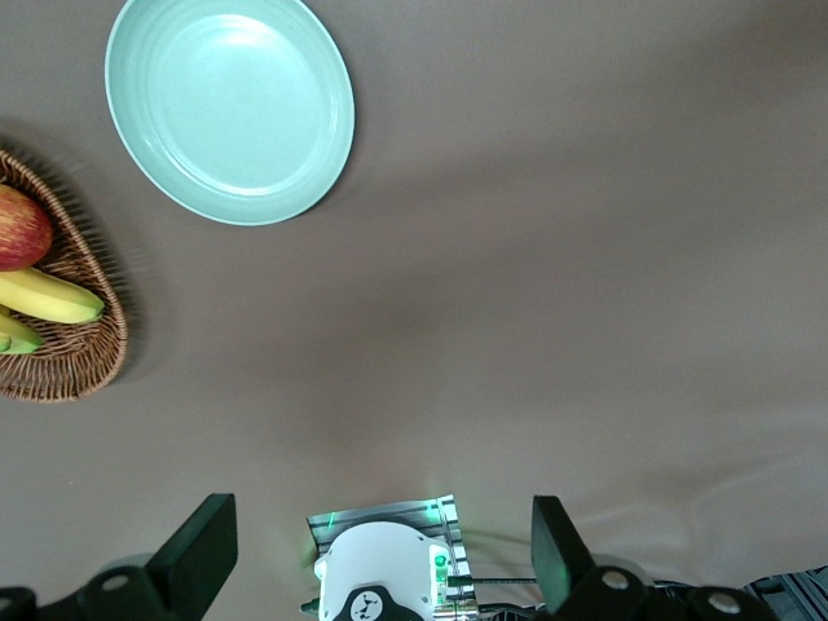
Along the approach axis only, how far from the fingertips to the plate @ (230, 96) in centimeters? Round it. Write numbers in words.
twenty-eight centimetres
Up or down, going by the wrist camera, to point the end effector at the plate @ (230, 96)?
up
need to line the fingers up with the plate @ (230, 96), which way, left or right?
left
